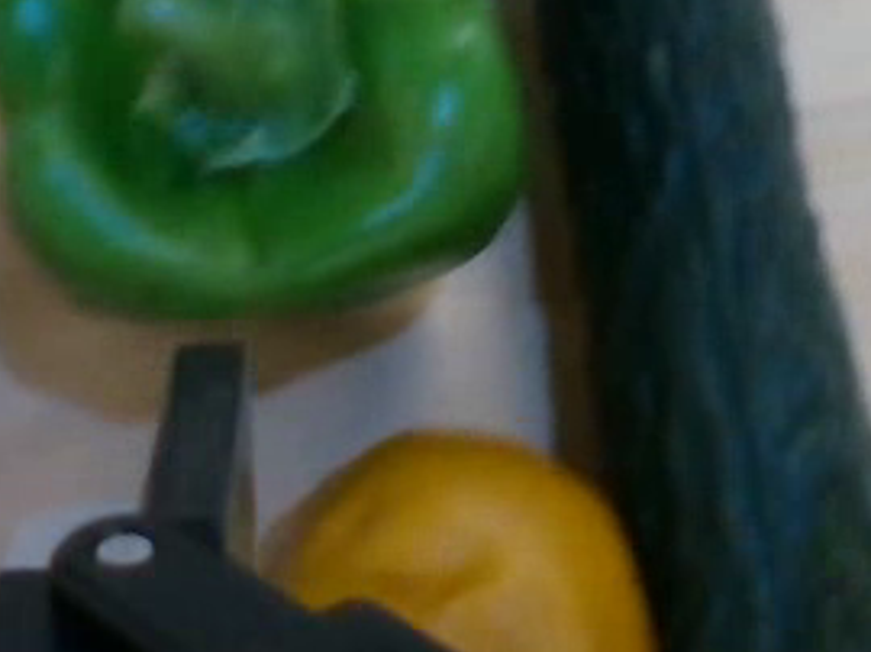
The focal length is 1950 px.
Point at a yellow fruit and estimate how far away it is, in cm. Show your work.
Location: (469, 569)
Endpoints: (325, 485), (649, 629)
Size in the image = √((649 − 325)² + (629 − 485)²) = 355 px
Real size ≈ 4.8 cm
Depth = focal length × real size ÷ size in the image = 1950 × 4.8 ÷ 355 = 26.4 cm
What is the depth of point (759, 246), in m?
0.275
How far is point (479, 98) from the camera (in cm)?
24.6
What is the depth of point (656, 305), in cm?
27.6
